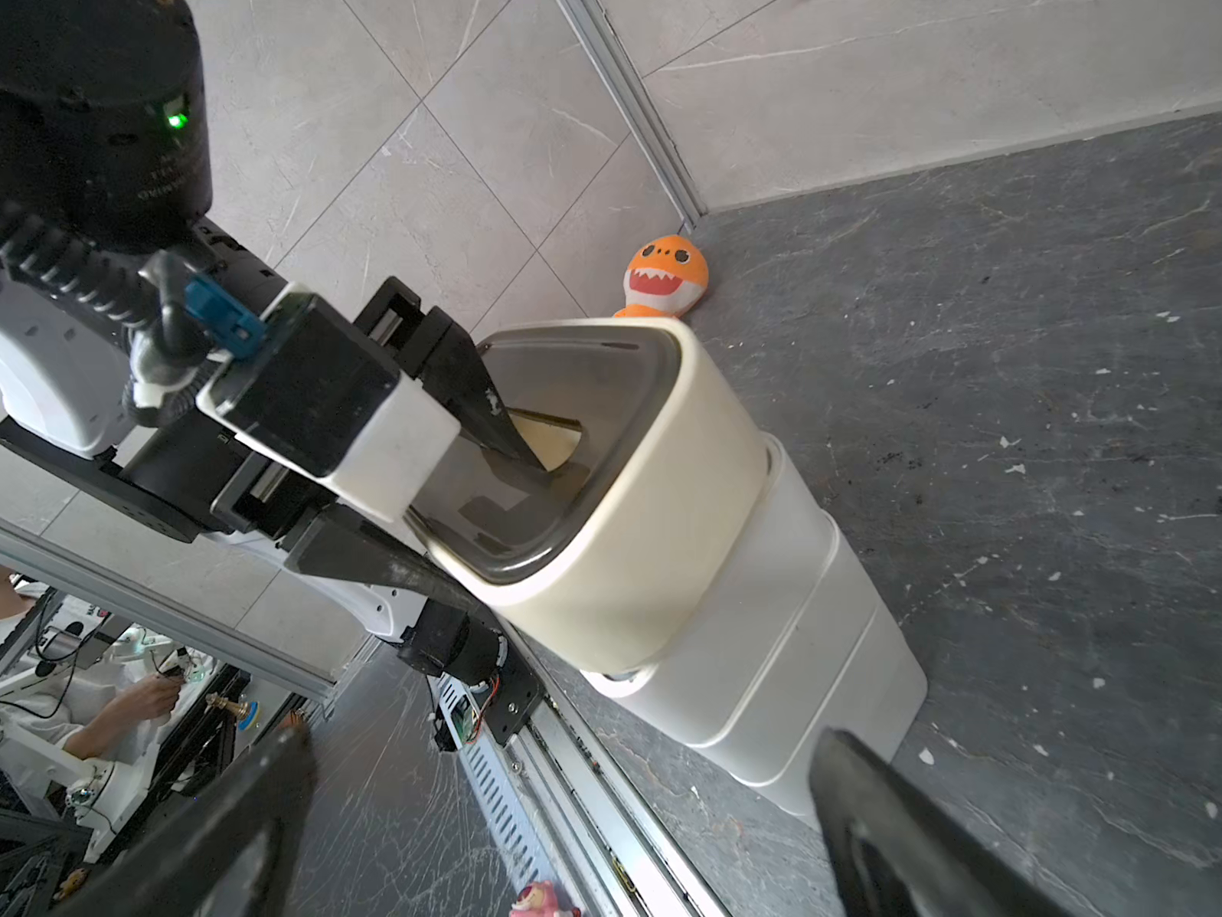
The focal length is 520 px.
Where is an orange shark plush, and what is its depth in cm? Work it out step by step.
Location: (665, 280)
Edge pixels: (624, 276), (708, 276)
Size in pixels = 708 − 624 = 84 px
True size ≈ 12.0 cm
Depth = focal length × true size / size in pixels = 520 × 12.0 / 84 = 74.3 cm
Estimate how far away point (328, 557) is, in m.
0.184
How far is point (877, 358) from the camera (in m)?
0.504
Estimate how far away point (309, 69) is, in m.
0.655
